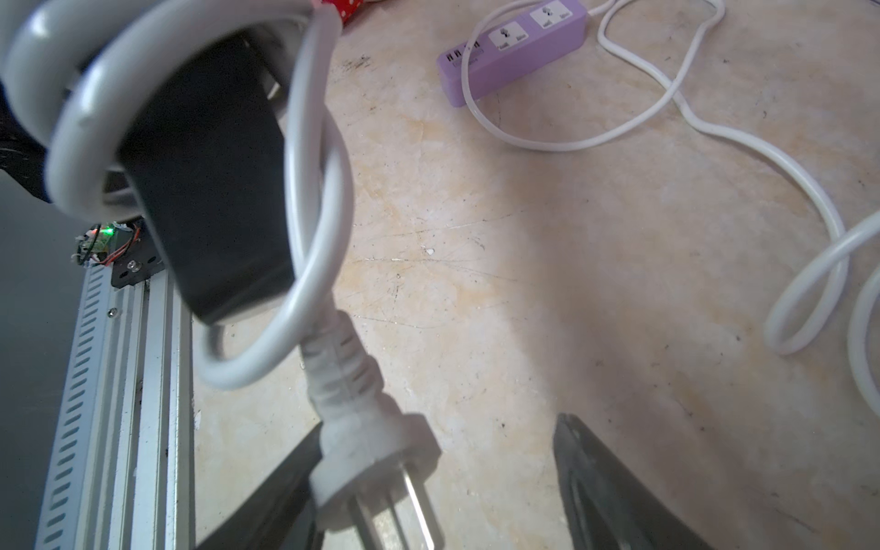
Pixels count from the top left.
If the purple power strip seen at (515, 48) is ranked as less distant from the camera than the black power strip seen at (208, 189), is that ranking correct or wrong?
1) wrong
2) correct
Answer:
1) wrong
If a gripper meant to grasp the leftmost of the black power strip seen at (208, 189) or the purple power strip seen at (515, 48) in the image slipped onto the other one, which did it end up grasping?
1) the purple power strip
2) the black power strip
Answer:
1) the purple power strip
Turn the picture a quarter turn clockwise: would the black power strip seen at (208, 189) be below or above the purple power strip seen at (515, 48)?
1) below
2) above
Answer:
2) above
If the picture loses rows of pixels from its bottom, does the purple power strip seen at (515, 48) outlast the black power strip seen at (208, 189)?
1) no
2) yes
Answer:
2) yes
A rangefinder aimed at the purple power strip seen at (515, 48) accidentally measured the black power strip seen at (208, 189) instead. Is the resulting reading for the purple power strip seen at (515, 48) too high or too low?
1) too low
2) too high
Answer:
1) too low
